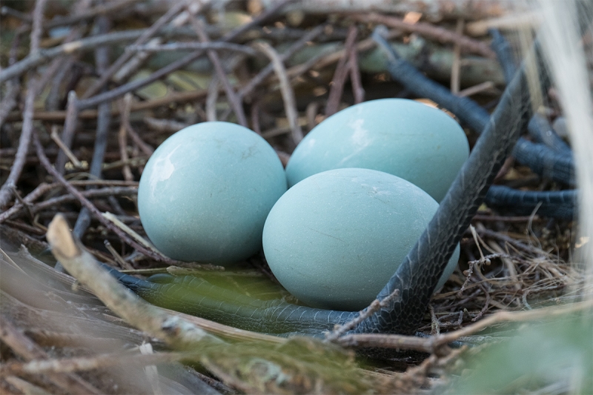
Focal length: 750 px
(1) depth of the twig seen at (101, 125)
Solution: 25.3 centimetres.
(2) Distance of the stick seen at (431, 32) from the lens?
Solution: 27.7 centimetres.
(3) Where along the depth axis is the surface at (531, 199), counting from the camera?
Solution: 21.0 centimetres.
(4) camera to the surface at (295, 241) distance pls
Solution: 17.2 centimetres.
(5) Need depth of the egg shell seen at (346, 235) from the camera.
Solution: 16.9 centimetres.
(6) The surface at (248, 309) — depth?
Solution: 17.4 centimetres.
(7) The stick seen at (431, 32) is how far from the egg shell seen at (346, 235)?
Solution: 13.4 centimetres.
